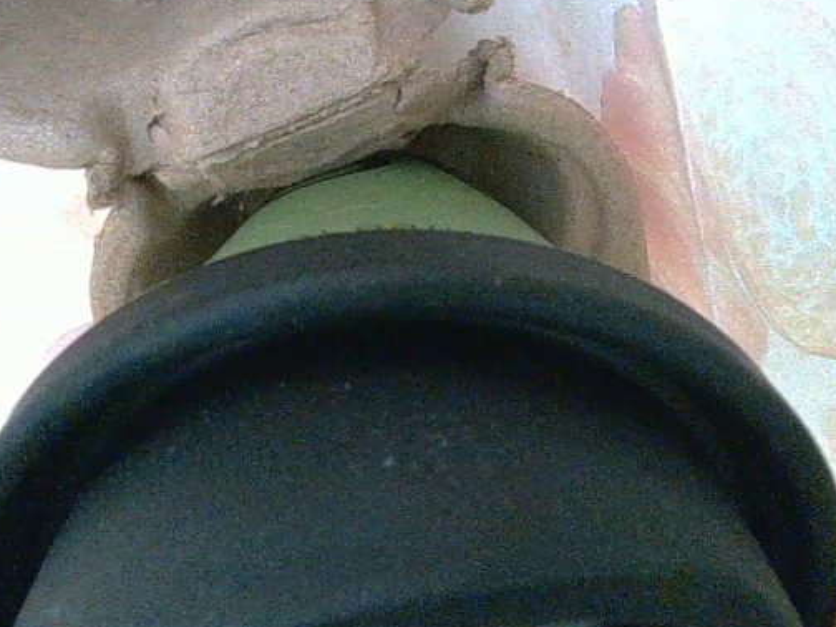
Operator: Imagine arms parked at each side of the frame. Which arm, left or right, would need to stretch more to reach the grey-brown pulp carrier at pixel x=282, y=67?
Robot: right
Operator: Which side should I shove the paper bag at pixel x=748, y=166 from, left or right, so it slides out of the frame across the more distant side edge?
Robot: right
